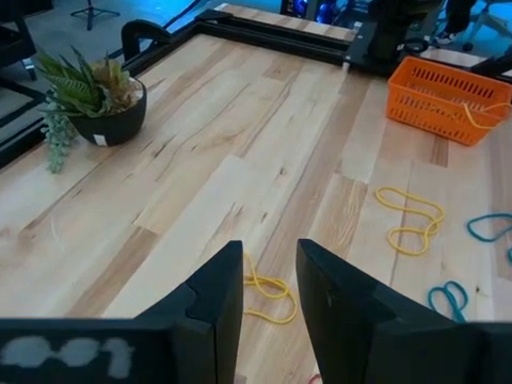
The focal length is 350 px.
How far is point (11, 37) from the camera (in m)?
2.128
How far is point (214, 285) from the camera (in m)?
0.074
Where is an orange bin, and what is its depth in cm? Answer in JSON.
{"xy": [432, 110], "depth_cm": 47.2}
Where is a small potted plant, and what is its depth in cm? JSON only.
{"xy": [95, 95], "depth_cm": 38.3}
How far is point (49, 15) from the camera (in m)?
2.960
